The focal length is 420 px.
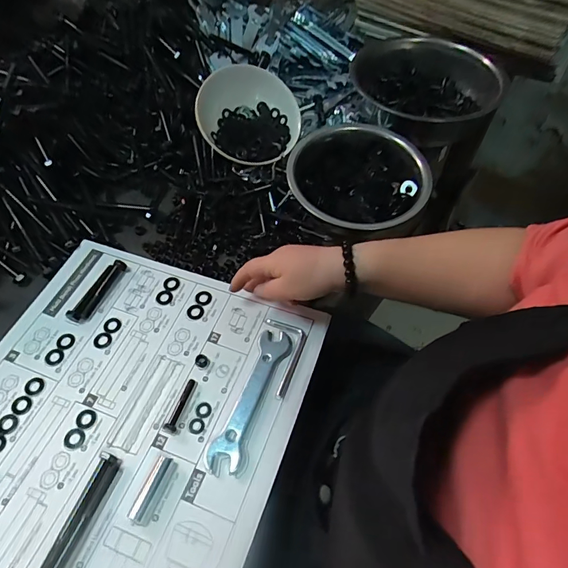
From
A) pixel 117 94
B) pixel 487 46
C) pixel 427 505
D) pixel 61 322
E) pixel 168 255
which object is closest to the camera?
pixel 427 505

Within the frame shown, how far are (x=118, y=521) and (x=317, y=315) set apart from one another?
276mm

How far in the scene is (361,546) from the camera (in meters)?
0.258

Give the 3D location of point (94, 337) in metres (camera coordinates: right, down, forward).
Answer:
(-0.212, 0.060, 0.467)

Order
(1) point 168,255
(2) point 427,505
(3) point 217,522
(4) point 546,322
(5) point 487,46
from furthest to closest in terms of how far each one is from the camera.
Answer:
(5) point 487,46, (1) point 168,255, (3) point 217,522, (4) point 546,322, (2) point 427,505

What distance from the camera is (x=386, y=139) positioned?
57.7cm

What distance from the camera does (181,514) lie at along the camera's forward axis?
0.366 meters

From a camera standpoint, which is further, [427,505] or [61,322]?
[61,322]

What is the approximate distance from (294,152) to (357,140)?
96 mm

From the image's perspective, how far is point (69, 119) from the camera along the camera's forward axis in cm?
58.0

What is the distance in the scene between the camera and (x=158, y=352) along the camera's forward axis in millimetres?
457

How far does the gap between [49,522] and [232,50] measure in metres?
0.665

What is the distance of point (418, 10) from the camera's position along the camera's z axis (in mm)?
774

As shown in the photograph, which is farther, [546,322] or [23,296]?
[23,296]

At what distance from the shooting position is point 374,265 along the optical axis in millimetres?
402

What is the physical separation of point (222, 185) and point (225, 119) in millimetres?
95

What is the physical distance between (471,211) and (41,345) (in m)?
1.173

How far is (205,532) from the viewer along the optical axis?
35.8 cm

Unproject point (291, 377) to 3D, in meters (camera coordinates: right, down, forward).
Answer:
(0.008, 0.099, 0.437)

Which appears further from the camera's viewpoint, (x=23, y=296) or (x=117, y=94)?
(x=117, y=94)

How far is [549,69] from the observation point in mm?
728

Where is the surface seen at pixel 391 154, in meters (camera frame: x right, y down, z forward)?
(0.148, -0.178, 0.579)

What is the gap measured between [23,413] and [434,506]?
1.298ft
